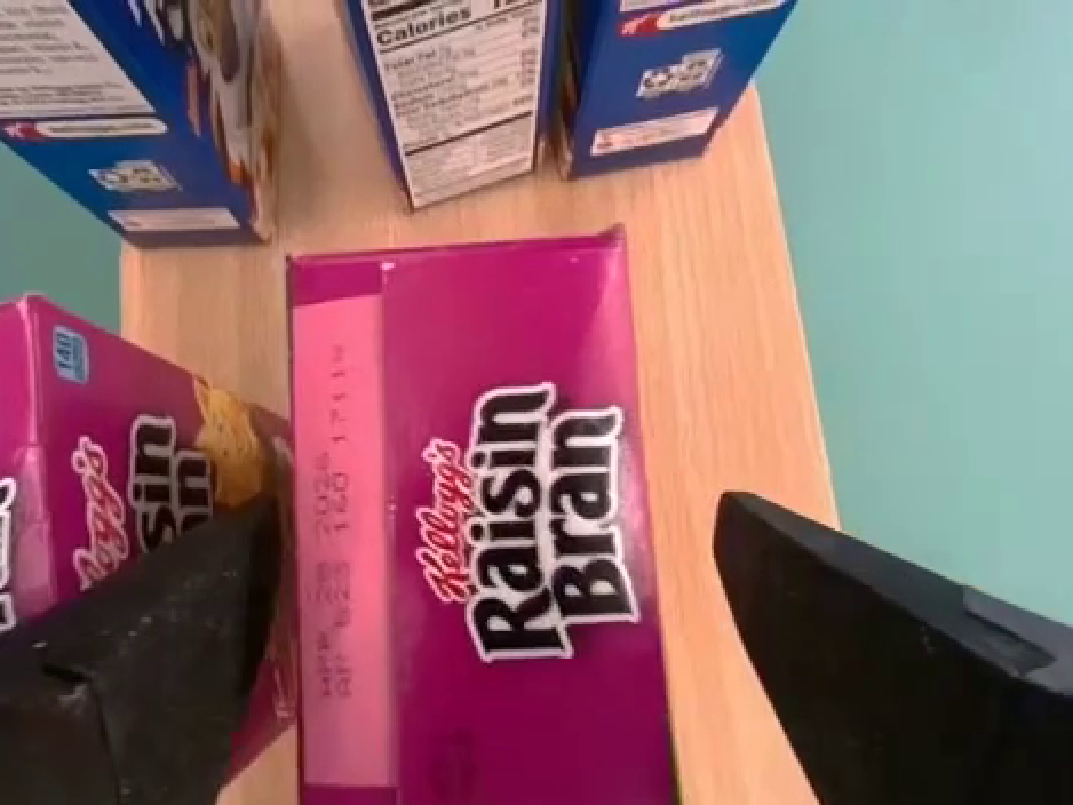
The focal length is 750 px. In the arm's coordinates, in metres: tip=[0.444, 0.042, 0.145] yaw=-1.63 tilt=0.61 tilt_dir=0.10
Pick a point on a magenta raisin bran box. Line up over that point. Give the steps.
Magenta raisin bran box: pixel (499, 538)
Going straight down, the gripper lands at: (524, 541)
Offset right in the picture ≈ -0.003 m
Offset up in the picture ≈ 0.000 m
Picture right, in the arm's axes = (cos(yaw), sin(yaw)) = (cos(-1.63), sin(-1.63)) = (-0.059, -0.998)
Picture up, in the arm's axes = (-sin(yaw), cos(yaw)) = (0.998, -0.059)
Move = offset right × picture right + offset up × picture up = -0.003 × (-0.059, -0.998) + 0.000 × (0.998, -0.059) = (0.000, 0.003) m
New position = tip + move = (0.444, 0.042) + (0.000, 0.003) = (0.444, 0.045) m
Length of the move = √(0.000² + 0.003²) = 0.003 m
Lined up to begin with (within 0.02 m)? 0.003 < 0.02, so yes
